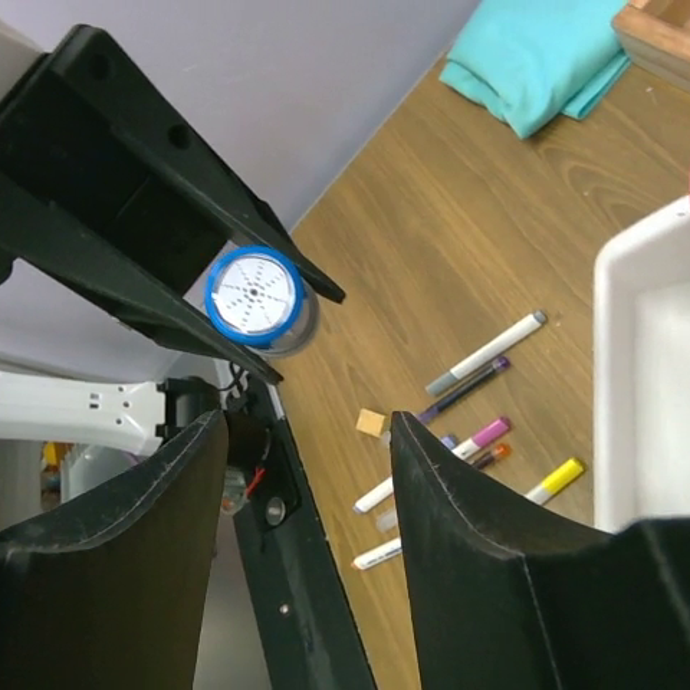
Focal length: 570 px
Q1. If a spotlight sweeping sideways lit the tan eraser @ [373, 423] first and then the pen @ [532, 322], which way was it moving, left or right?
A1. Right.

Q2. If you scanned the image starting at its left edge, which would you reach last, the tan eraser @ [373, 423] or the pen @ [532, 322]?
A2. The pen.

